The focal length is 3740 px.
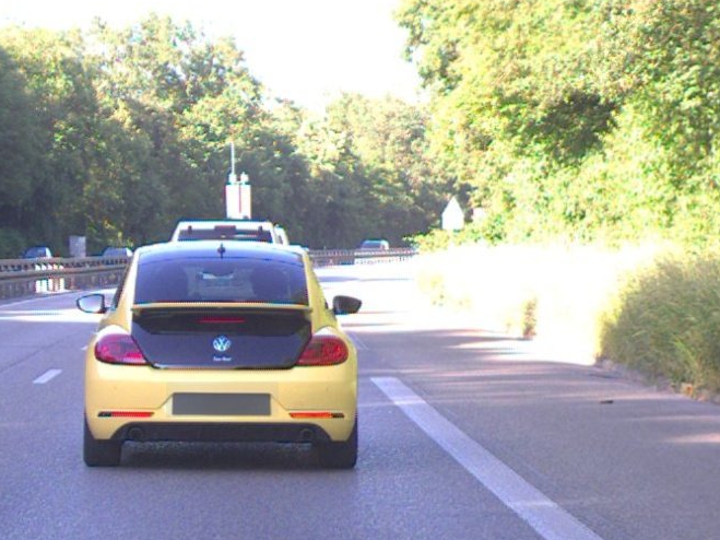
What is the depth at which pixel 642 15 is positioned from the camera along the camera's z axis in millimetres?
54030

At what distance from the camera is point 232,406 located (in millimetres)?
22655

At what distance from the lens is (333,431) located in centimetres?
2269

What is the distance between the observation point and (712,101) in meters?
66.8

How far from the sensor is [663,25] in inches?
2122

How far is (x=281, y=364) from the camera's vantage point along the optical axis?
22.7m

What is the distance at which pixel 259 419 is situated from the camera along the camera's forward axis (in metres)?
22.7

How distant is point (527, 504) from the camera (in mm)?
21367

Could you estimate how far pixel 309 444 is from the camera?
74.8 ft
